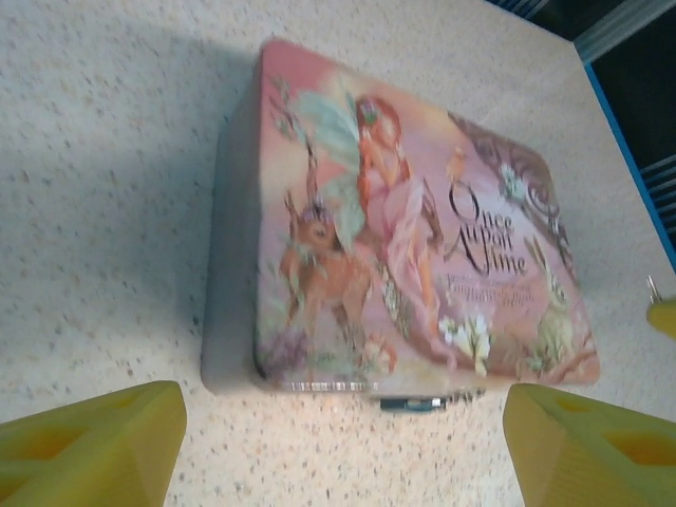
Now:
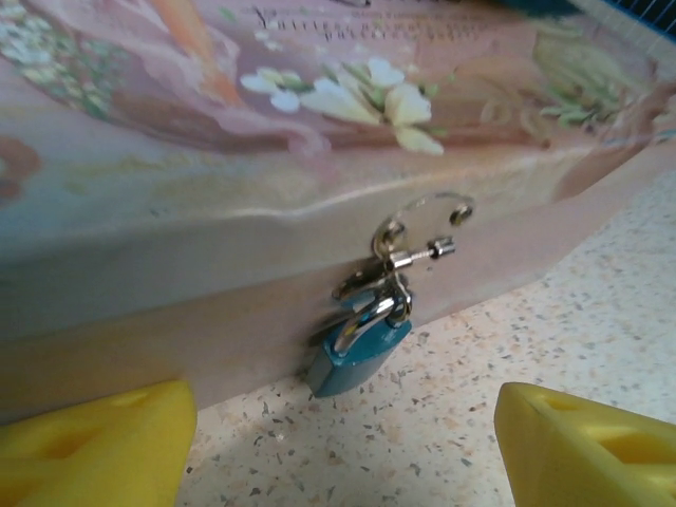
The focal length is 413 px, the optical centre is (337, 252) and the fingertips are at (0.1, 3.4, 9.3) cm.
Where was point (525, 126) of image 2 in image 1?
[516, 367]
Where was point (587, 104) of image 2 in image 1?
[545, 358]
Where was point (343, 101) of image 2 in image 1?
[464, 341]
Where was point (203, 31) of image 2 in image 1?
[431, 290]
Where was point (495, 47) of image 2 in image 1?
[527, 313]
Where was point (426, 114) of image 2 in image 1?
[486, 353]
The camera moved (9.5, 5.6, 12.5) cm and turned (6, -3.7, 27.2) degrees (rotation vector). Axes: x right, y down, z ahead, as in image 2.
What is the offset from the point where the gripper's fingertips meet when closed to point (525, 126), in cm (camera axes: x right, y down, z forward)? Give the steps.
In image 1: (516, 367)
Lens distortion: small
With the camera's turn undone = (516, 367) rotated by (-6, 3.7, -27.2) degrees = (598, 310)
Shift in y = 310 - 126 = 184 px
Pixels from centre = 310 - 252 = 58 px
Depth = (focal length * move down - pixels from centre * move ahead) / shift = (413 * 5.6 - 58 * 12.5) / 184 = (2312.8 - 725) / 184 = 1587.8 / 184 = 8.6 cm
Right of the camera = (x - centre x) * depth / focal length = (525 - 337) * 8.6 / 413 = 3.9 cm
Down from the camera = (y - centre y) * depth / focal length = (126 - 252) * 8.6 / 413 = -2.6 cm
From the fingertips = (right, down, depth) - fingertips = (3.9, -2.6, 8.6) - (0.1, 3.4, 9.3) = (3.8, -6.0, -0.7) cm
If I closed now, would that point be between the fingertips? no
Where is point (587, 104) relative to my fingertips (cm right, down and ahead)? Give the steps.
In image 1: (545, 358)
Lens distortion: small
With the camera's turn undone = (545, 358) rotated by (-6, 3.7, -27.2) degrees = (621, 288)
Shift in y = 288 - 104 = 184 px
Pixels from centre = 288 - 252 = 36 px
Depth = (focal length * move down - pixels from centre * move ahead) / shift = (413 * 5.6 - 36 * 12.5) / 184 = (2312.8 - 450) / 184 = 1862.8 / 184 = 10.1 cm
Right of the camera = (x - centre x) * depth / focal length = (587 - 337) * 10.1 / 413 = 6.1 cm
Down from the camera = (y - centre y) * depth / focal length = (104 - 252) * 10.1 / 413 = -3.6 cm
From the fingertips = (right, down, depth) - fingertips = (6.1, -3.6, 10.1) - (0.1, 3.4, 9.3) = (6.0, -7.0, 0.8) cm
If I closed now, would that point be between the fingertips? no
